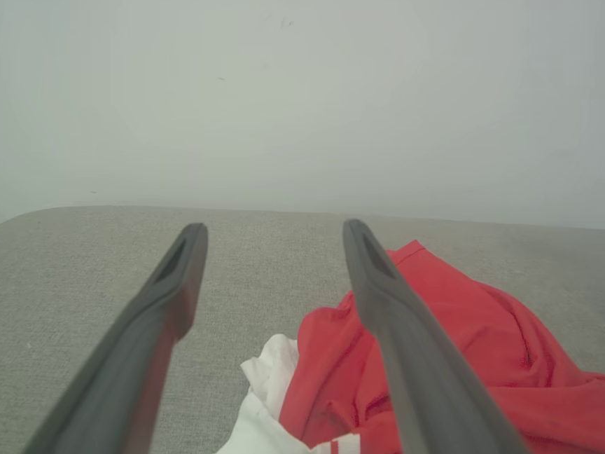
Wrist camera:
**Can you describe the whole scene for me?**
A grey, fabric-like surface stretches back to a plain, pale wall. A rumpled heap of red cloth with some white cloth beside it lies toward the lower right. Two dark grey gripper fingers extend into the view from the bottom.

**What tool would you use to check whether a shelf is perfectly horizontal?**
A spirit level

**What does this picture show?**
Crumpled red and white fabric lies on a grey surface in front of a pale wall, with two grey gripper fingers reaching into view.

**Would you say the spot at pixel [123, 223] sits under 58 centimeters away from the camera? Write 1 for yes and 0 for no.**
1

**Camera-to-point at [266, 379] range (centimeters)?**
About 23.6 centimeters

